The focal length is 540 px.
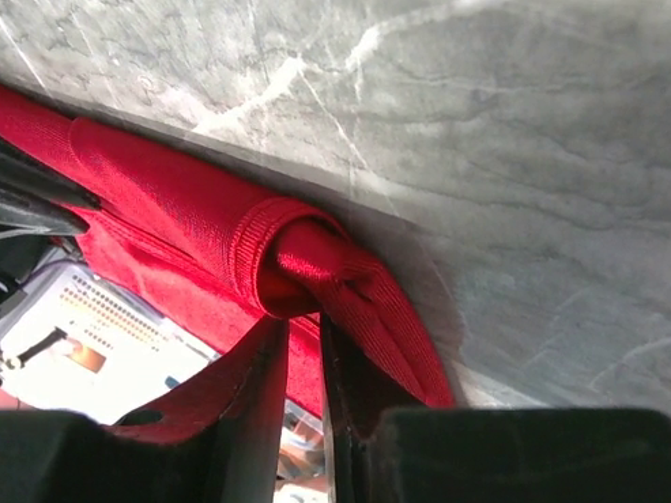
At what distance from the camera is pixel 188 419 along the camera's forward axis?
73 mm

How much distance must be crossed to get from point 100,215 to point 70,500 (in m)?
0.167

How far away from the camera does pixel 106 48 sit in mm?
97

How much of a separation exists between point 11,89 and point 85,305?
0.953m

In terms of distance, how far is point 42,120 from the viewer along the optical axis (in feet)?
0.491

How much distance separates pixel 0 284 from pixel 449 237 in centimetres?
57.8

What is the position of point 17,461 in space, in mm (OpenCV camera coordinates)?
(-19, 13, 32)

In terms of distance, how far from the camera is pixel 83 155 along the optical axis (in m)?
0.133

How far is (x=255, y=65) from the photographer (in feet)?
0.240

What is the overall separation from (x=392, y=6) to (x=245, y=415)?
5.7cm

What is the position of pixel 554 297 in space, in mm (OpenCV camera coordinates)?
(31, 7, 77)

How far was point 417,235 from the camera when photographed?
8.7 centimetres

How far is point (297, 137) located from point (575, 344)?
5.5cm

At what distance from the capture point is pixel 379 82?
0.199ft

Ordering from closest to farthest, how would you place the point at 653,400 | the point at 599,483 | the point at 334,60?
the point at 599,483, the point at 334,60, the point at 653,400

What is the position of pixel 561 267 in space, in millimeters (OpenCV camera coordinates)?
(29, 2, 70)

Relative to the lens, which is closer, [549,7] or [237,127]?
[549,7]

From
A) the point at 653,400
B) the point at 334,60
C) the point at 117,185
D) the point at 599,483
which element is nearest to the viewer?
the point at 599,483

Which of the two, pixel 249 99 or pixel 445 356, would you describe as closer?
pixel 249 99

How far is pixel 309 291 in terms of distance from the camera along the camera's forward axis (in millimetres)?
103

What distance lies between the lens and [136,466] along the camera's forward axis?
4.3 cm

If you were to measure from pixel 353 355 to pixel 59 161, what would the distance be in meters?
0.104

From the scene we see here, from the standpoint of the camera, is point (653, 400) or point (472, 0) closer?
point (472, 0)
